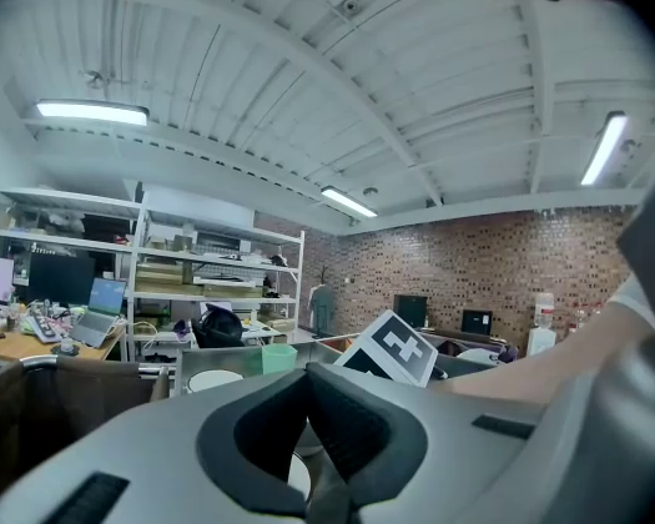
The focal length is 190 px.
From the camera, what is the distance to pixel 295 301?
2.508 m

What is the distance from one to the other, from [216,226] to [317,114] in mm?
1650

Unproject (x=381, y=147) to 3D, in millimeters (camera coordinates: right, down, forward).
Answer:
(663, -1375, 2076)

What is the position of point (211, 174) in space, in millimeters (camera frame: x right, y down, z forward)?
(-1664, -1323, 2323)

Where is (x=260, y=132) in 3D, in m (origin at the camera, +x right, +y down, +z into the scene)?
(-0.743, -1.513, 1.864)

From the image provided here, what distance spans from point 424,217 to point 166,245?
12.247ft

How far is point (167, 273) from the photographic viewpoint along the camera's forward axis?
142.2 centimetres

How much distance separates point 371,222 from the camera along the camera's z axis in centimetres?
385.1

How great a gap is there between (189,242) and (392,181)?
2.951 meters

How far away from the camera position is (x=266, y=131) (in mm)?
1850

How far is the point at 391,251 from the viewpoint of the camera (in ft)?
11.695

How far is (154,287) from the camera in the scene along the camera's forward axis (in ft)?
4.334

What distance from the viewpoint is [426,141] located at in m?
1.876

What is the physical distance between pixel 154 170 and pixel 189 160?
0.505 meters

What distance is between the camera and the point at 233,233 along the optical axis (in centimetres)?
226.5

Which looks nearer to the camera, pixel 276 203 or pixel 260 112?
pixel 260 112

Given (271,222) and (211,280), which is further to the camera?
(271,222)

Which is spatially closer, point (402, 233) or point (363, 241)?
point (402, 233)

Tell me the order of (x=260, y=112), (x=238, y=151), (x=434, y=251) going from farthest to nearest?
(x=434, y=251), (x=238, y=151), (x=260, y=112)

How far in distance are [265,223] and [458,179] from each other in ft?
18.753

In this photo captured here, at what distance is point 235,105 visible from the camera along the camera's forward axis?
143.2cm

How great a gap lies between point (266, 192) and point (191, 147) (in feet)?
4.527

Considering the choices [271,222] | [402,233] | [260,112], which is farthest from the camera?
[271,222]
